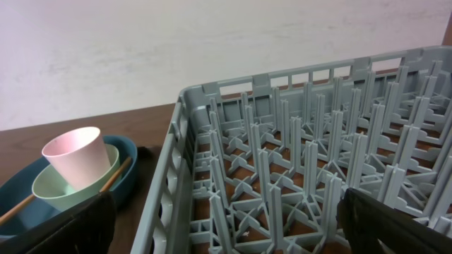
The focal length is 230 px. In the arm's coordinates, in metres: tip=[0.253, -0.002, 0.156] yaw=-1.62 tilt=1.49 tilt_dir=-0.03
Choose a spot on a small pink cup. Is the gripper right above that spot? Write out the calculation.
Small pink cup: pixel (74, 152)
Spot straight below the gripper: below the picture
Error right in the picture ≈ -0.216 m
Error up in the picture ≈ 0.179 m
Picture right, in the arm's axes = (cos(yaw), sin(yaw)) = (cos(-1.62), sin(-1.62)) = (-0.049, -0.999)
Picture up, in the arm's axes = (-sin(yaw), cos(yaw)) = (0.999, -0.049)
Move = error right · picture right + error up · picture up = -0.216 · (-0.049, -0.999) + 0.179 · (0.999, -0.049) = (0.189, 0.207) m
Target = tip + move = (0.253, -0.002) + (0.189, 0.207) = (0.442, 0.205) m
Distance to move = √(0.189² + 0.207²) = 0.280 m
Lined up (within 0.02 m)? 0.280 ≥ 0.02, so no
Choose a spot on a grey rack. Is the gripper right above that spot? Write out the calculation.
Grey rack: pixel (357, 123)
Spot straight below the gripper: below the picture
Error right in the picture ≈ 0.193 m
Error up in the picture ≈ 0.266 m
Picture right, in the arm's axes = (cos(yaw), sin(yaw)) = (cos(-1.62), sin(-1.62)) = (-0.049, -0.999)
Picture up, in the arm's axes = (-sin(yaw), cos(yaw)) = (0.999, -0.049)
Move = error right · picture right + error up · picture up = 0.193 · (-0.049, -0.999) + 0.266 · (0.999, -0.049) = (0.256, -0.206) m
Target = tip + move = (0.253, -0.002) + (0.256, -0.206) = (0.509, -0.208) m
Distance to move = √(0.256² + (-0.206)²) = 0.329 m
Lined up (within 0.02 m)? 0.329 ≥ 0.02, so no
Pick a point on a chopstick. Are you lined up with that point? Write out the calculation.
Chopstick: pixel (16, 209)
Spot straight below the gripper: below the picture
Error right in the picture ≈ -0.291 m
Error up in the picture ≈ 0.132 m
Picture right, in the arm's axes = (cos(yaw), sin(yaw)) = (cos(-1.62), sin(-1.62)) = (-0.049, -0.999)
Picture up, in the arm's axes = (-sin(yaw), cos(yaw)) = (0.999, -0.049)
Move = error right · picture right + error up · picture up = -0.291 · (-0.049, -0.999) + 0.132 · (0.999, -0.049) = (0.146, 0.284) m
Target = tip + move = (0.253, -0.002) + (0.146, 0.284) = (0.399, 0.282) m
Distance to move = √(0.146² + 0.284²) = 0.319 m
Lined up (within 0.02 m)? 0.319 ≥ 0.02, so no
